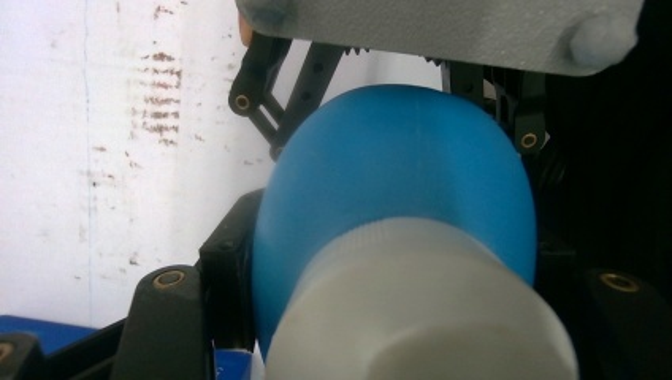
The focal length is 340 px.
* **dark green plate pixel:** No dark green plate visible
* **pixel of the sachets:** No sachets in this image
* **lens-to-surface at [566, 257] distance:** 8.9 centimetres
